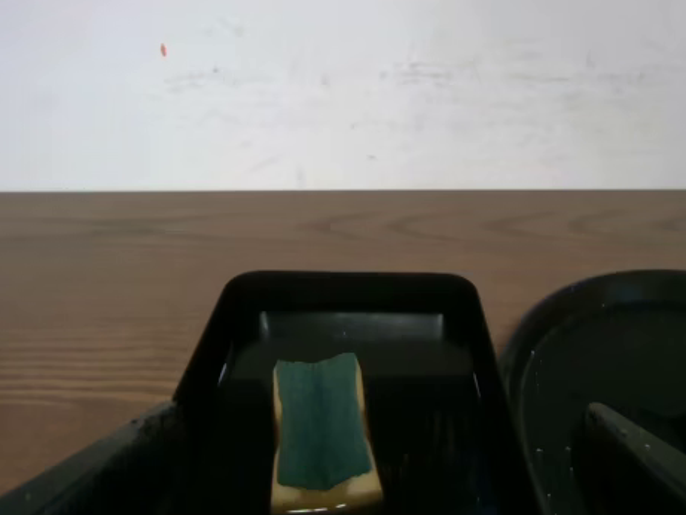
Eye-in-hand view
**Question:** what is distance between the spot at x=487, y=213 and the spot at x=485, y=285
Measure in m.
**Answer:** 0.150 m

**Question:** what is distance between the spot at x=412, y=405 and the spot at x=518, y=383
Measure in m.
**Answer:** 0.074 m

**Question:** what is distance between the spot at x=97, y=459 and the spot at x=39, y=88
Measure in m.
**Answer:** 0.621 m

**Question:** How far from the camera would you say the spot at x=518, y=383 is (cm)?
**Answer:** 31.7 cm

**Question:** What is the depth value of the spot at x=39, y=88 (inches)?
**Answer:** 22.3 in

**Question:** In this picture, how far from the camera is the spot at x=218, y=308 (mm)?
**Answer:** 342 mm

